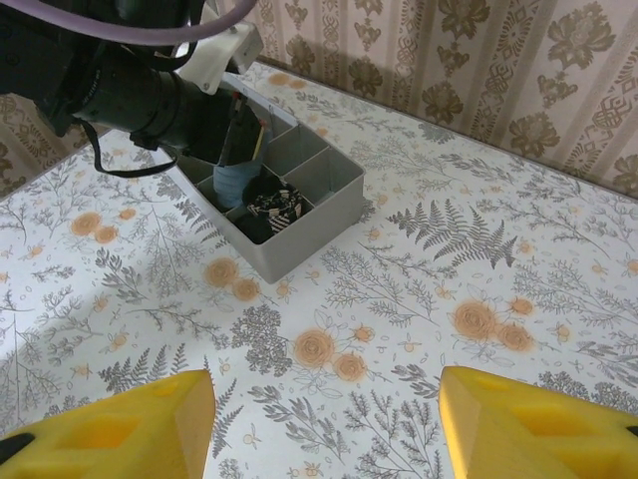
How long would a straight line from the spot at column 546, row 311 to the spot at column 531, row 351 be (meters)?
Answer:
0.052 meters.
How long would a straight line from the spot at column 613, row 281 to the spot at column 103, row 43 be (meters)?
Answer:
0.527 meters.
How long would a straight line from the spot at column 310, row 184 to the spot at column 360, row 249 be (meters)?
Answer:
0.100 meters.
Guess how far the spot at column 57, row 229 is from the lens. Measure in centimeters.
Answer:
52.3 centimeters.
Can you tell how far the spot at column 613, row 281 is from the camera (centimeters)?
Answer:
43.0 centimeters.
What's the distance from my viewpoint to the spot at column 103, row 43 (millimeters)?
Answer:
238 millimeters.
